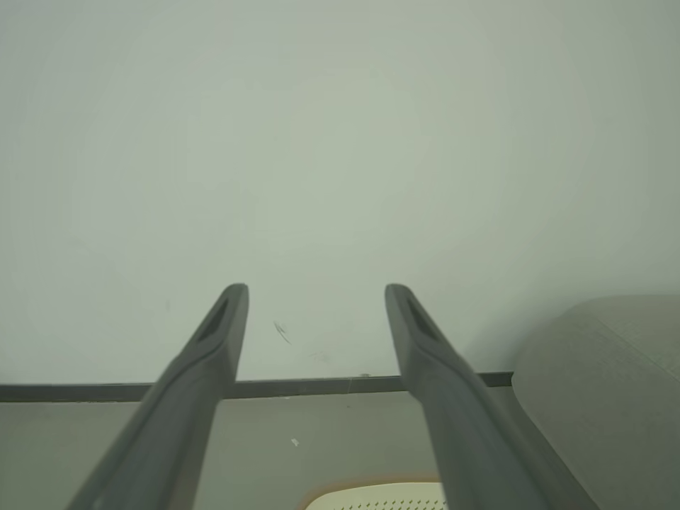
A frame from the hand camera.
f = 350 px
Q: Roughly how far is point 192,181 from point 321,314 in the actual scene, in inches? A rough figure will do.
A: I get 13 inches.
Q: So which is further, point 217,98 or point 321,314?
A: I'd go with point 321,314.
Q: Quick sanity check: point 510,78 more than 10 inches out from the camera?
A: Yes
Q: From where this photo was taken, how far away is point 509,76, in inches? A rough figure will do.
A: That's 20 inches.
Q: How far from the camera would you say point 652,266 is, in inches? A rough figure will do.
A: It's roughly 29 inches from the lens.
